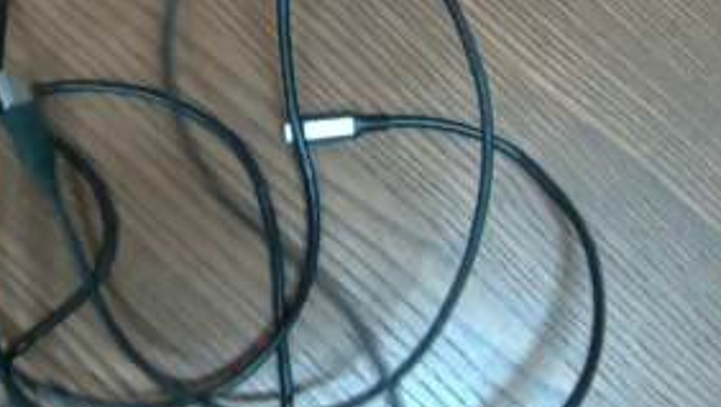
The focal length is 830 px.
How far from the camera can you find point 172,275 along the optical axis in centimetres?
33.3

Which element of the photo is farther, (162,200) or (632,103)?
(632,103)

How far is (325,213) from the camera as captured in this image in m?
0.34

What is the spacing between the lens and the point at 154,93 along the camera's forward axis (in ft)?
1.10

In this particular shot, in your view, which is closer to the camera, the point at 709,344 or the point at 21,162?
the point at 21,162

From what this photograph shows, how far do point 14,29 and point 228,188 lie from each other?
0.11 metres

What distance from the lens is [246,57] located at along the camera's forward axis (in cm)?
34.5

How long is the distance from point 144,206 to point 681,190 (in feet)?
0.75

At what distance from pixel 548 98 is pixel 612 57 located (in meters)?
0.04

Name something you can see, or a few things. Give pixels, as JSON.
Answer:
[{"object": "cables", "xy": [295, 6]}]

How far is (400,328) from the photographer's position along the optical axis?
0.35 meters

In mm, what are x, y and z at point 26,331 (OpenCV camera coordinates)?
(-132, 51, 320)

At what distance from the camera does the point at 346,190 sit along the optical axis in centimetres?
34.7

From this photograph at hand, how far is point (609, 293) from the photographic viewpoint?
362 mm

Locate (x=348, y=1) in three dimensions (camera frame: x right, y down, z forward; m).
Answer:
(-0.006, -0.086, 0.354)

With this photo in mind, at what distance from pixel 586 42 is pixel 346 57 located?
0.11 m

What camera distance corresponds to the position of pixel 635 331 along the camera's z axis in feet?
1.19
